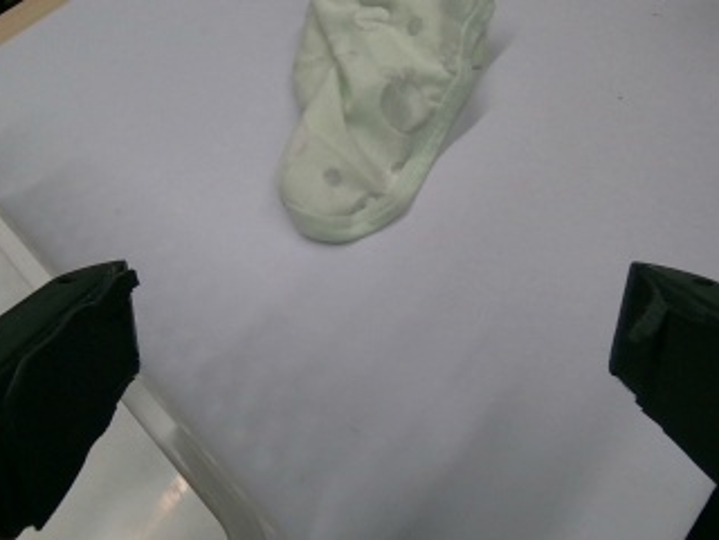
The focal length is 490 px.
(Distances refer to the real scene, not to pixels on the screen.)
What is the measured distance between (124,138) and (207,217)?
0.298 feet

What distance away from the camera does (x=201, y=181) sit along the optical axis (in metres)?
0.255

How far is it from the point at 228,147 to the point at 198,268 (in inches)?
3.03

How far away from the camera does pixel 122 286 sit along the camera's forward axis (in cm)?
8.5

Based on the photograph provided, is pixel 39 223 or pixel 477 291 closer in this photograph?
pixel 477 291

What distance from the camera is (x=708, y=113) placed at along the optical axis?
233 millimetres

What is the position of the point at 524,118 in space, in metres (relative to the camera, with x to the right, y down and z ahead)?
(0.082, -0.075, 0.246)

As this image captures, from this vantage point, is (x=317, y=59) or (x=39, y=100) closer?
(x=317, y=59)

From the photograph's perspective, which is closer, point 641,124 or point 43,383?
point 43,383

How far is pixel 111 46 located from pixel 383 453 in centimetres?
33.3

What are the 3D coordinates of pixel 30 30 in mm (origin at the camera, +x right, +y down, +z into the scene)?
(-257, -187, 366)

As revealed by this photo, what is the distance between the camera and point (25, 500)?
0.061m

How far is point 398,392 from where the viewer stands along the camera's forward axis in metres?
0.185

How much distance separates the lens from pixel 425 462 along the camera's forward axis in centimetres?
17.2

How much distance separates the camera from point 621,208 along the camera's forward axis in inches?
8.39

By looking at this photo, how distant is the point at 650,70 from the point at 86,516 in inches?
12.70

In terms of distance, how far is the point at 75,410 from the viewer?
71 mm
